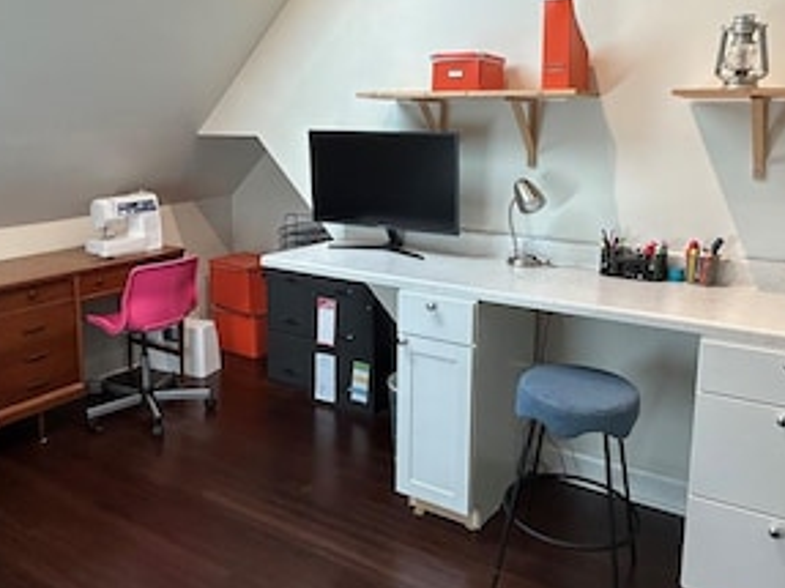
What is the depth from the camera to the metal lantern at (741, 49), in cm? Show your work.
Edge pixels: (742, 13), (742, 86)
True size across the view ≈ 23.3 cm
Apparent size = 86 - 13 = 73 px
Focal length ≈ 740 px
Depth = focal length × true size / apparent size = 740 × 23.3 / 73 = 236.2 cm
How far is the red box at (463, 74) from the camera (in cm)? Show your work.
Edge pixels: (430, 71), (506, 71)
True size across the view ≈ 28.9 cm
Apparent size = 506 - 430 = 76 px
Depth = focal length × true size / apparent size = 740 × 28.9 / 76 = 281.4 cm
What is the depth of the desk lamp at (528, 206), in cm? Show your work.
Edge pixels: (528, 177), (528, 268)
True size across the view ≈ 36.0 cm
Apparent size = 268 - 177 = 91 px
Depth = focal length × true size / apparent size = 740 × 36.0 / 91 = 292.7 cm
